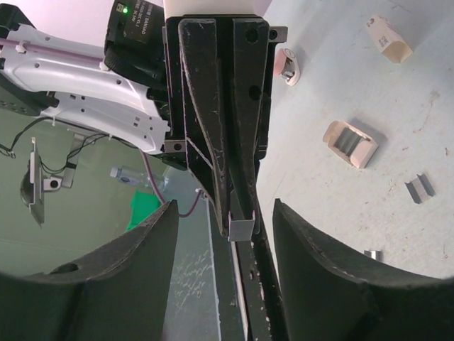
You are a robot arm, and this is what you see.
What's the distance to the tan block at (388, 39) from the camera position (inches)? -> 11.8 inches
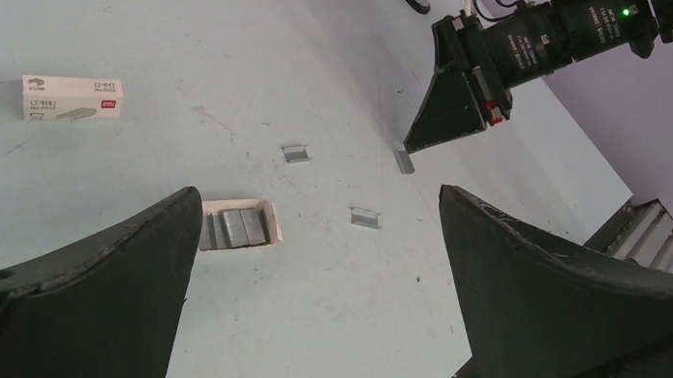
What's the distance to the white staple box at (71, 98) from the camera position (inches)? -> 9.9 inches
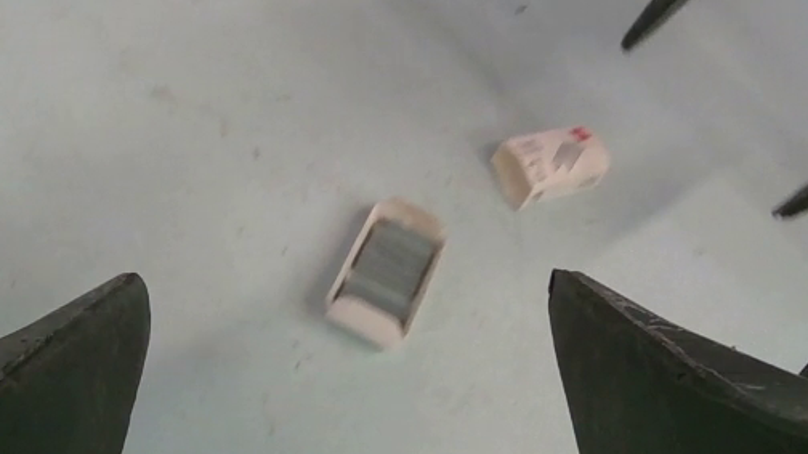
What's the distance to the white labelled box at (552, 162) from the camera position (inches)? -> 13.1 inches
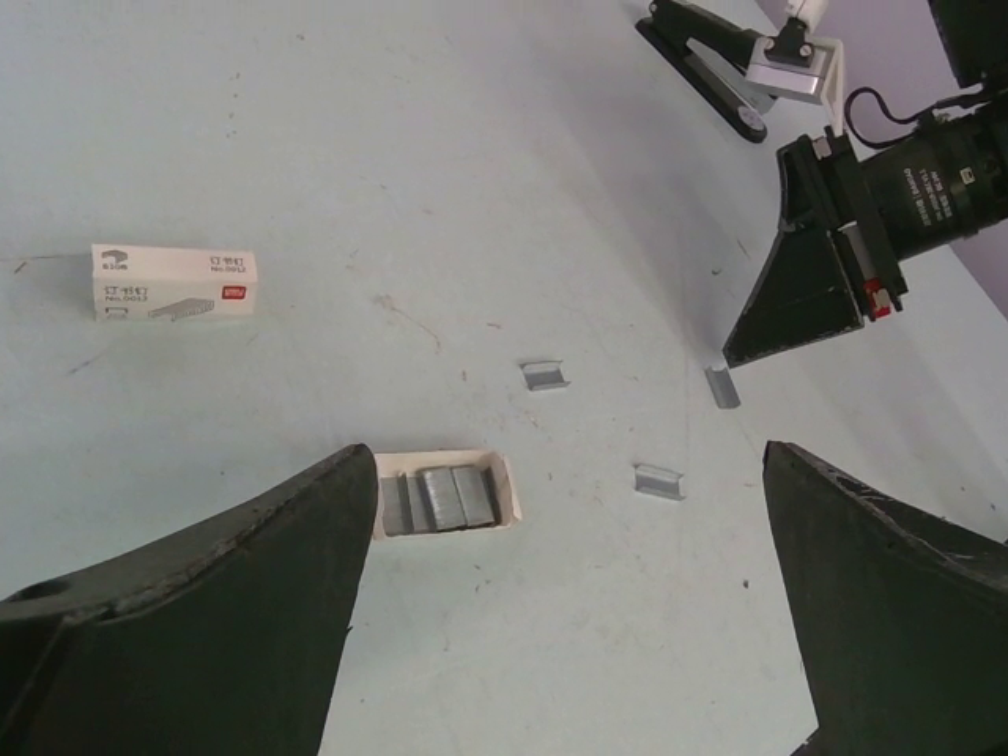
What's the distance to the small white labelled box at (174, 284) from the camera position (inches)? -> 9.8 inches
